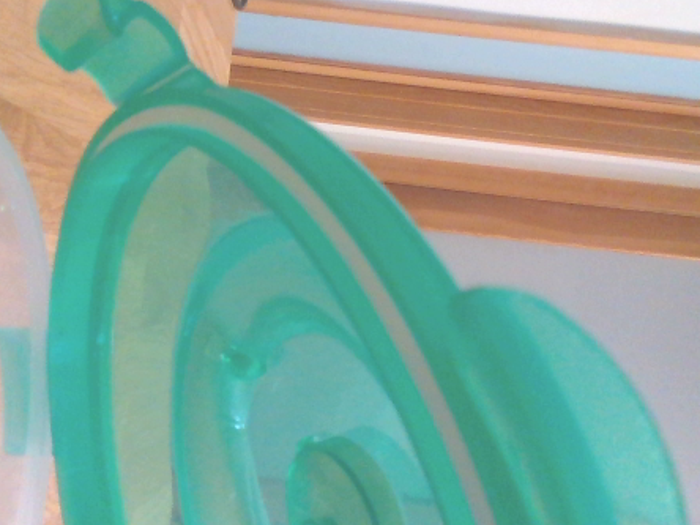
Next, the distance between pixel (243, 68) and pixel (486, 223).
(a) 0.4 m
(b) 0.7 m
(b)
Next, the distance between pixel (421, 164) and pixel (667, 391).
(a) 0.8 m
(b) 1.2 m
(a)
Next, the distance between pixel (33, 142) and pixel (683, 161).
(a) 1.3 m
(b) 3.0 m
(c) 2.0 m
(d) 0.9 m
(c)
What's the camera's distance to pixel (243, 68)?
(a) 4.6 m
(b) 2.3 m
(b)
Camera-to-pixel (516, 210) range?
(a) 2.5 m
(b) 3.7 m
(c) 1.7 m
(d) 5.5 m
(a)
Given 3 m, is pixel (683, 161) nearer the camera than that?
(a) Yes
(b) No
(a)
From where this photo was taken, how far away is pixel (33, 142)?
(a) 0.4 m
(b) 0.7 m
(a)
